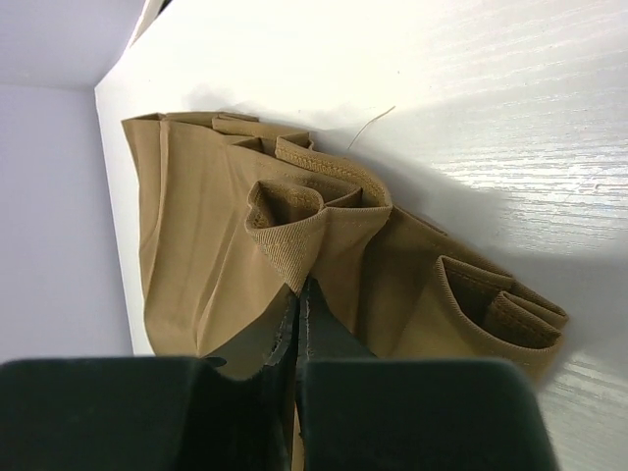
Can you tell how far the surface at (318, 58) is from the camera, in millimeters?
Approximately 210 millimeters.
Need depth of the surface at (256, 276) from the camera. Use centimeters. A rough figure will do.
Approximately 23 centimeters.
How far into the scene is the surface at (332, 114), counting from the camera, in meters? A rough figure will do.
Approximately 0.21 meters.
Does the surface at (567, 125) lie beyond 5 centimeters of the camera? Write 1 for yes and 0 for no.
1
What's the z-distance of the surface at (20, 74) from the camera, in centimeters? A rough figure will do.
Approximately 58 centimeters.
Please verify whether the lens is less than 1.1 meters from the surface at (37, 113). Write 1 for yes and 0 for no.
1
